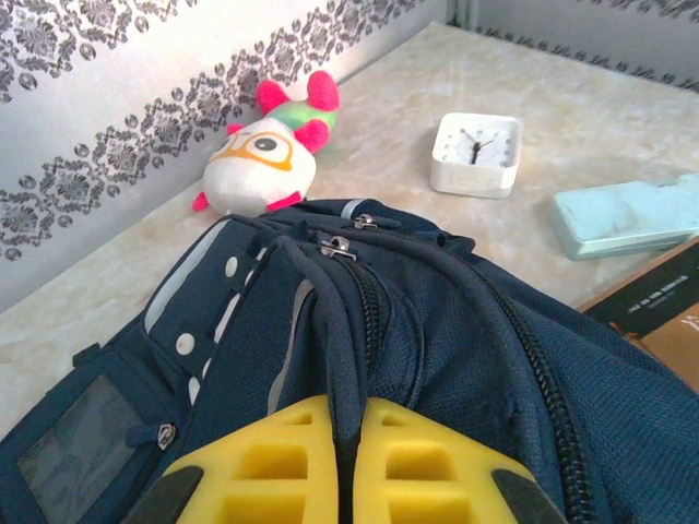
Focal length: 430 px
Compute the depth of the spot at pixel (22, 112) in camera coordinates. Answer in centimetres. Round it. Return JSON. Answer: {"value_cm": 39}
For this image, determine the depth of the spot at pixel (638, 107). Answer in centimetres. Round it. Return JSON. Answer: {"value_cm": 49}
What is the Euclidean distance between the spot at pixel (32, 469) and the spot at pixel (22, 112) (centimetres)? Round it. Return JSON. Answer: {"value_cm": 31}
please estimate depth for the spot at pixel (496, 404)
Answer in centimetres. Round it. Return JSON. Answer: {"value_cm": 10}
